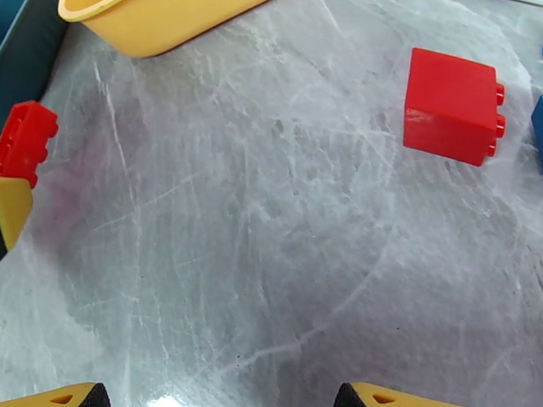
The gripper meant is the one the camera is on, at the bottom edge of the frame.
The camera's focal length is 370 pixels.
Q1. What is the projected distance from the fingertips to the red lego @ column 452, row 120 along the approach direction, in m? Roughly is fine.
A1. 0.05 m

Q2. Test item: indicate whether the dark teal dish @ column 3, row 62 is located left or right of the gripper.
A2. Left

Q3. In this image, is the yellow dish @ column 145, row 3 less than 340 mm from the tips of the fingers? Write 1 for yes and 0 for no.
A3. 1

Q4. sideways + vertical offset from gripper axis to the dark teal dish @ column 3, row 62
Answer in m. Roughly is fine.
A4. 0.17 m to the left / 0.09 m up

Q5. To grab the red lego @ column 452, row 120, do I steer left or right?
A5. Right

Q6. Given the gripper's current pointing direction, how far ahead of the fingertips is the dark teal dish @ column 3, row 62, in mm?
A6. 202 mm

